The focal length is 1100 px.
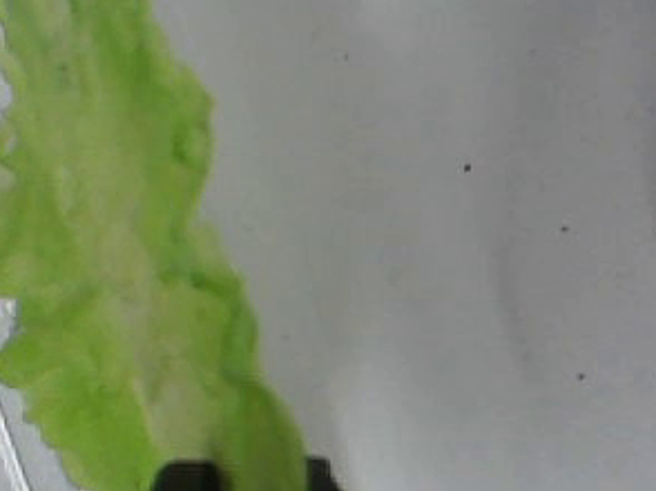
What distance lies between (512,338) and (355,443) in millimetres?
33

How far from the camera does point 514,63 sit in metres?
0.178

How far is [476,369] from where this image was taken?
0.189 metres

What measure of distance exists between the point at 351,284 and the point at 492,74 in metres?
0.041

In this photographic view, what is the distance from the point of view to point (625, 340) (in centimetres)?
18.7

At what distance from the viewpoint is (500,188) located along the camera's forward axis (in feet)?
0.598

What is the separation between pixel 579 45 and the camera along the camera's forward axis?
0.580 feet

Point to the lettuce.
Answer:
(112, 289)

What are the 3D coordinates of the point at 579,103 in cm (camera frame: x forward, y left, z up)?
(17.9, -3.9, 2.2)

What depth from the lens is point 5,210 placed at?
0.182 meters

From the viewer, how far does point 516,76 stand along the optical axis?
17.8 centimetres

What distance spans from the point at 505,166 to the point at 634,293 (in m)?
0.030

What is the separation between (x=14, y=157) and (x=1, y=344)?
35mm

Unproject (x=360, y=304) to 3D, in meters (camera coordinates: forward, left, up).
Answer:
(0.188, -0.005, -0.010)

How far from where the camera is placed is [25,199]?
18.0cm
